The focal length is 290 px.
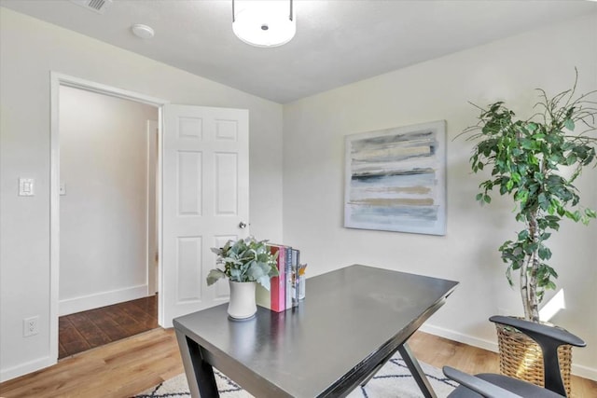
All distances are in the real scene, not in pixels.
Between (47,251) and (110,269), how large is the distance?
1357mm

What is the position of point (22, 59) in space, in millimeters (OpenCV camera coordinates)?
(-1855, -941, 1981)

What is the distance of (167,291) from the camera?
2.65 metres

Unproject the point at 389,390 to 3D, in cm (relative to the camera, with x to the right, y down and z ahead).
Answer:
(56, 117, 180)

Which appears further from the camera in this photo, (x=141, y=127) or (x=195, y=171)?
(x=141, y=127)

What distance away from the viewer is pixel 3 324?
74.6 inches

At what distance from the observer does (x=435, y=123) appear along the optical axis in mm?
2525

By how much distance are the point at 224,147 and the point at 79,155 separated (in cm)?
163

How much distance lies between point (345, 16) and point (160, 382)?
266 cm

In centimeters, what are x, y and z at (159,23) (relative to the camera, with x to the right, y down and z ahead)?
(-97, -122, 205)

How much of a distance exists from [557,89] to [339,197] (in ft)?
6.35

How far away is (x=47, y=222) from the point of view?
81.7 inches

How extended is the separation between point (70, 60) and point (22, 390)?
222 cm

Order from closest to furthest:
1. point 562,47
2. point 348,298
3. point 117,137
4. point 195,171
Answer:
point 348,298 < point 562,47 < point 195,171 < point 117,137

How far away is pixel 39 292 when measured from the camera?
6.70 ft

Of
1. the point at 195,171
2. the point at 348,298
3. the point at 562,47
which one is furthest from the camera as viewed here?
the point at 195,171

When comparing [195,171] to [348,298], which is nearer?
[348,298]

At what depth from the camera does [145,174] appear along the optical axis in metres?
3.61

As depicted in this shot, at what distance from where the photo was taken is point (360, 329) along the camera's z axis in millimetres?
1040

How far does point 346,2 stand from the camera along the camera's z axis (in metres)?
1.82

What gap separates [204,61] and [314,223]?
2.00 metres

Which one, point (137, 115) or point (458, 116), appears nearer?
point (458, 116)

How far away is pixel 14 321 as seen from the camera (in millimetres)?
1938
